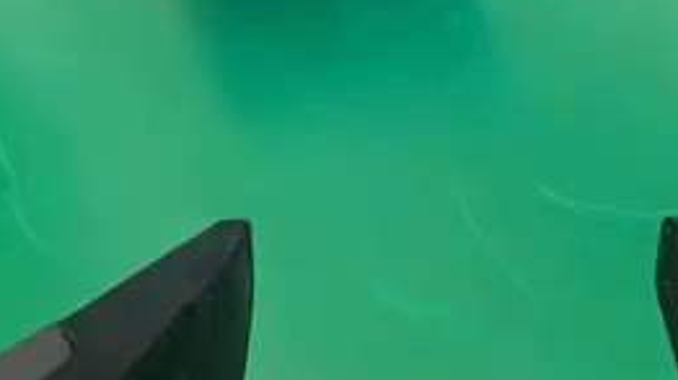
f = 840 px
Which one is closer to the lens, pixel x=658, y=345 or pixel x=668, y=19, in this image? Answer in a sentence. Between pixel x=668, y=19 and pixel x=658, y=345, the nearer to the camera turns out to be pixel x=658, y=345.
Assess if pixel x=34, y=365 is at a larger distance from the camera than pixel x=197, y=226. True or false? False.
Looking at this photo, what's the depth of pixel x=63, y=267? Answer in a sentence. The image puts pixel x=63, y=267 at a depth of 22.3 centimetres.
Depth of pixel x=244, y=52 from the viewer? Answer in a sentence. Relative to the camera, pixel x=244, y=52 sits at a depth of 26.6 centimetres.
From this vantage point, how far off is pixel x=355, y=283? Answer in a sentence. In camera coordinates, pixel x=355, y=283 has a depth of 21.0 centimetres.
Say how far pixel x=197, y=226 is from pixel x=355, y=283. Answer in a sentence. Measured point to point, pixel x=197, y=226 and pixel x=355, y=283 are 4.7 centimetres apart.
